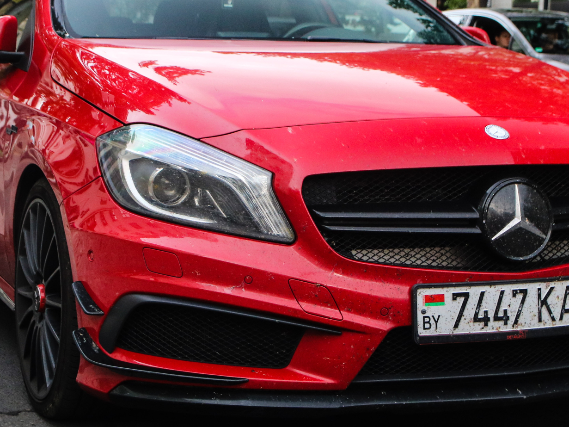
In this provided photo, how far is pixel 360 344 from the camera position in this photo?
9.60ft

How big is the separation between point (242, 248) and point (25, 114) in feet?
3.90

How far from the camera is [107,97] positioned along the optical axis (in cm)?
329

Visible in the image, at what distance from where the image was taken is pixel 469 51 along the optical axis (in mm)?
4255

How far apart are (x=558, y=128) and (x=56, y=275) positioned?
4.88 ft

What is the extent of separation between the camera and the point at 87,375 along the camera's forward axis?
318 centimetres

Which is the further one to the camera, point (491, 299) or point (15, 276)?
point (15, 276)

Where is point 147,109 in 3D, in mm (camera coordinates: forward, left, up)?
(3154, 369, 278)

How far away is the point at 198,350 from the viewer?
9.76 ft

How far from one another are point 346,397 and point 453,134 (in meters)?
0.73

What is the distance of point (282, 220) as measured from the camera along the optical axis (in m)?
2.93

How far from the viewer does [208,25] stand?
4.20m

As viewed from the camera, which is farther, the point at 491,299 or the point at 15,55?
the point at 15,55

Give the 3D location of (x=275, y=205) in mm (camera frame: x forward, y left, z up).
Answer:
(2934, 22, 21)

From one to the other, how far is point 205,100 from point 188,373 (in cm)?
73

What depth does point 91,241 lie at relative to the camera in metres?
3.08

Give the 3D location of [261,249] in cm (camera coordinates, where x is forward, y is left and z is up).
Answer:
(290, 6, -9)

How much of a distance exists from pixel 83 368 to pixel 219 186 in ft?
2.19

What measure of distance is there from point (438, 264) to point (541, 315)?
31cm

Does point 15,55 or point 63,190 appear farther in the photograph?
point 15,55

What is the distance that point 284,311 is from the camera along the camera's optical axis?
9.49 ft
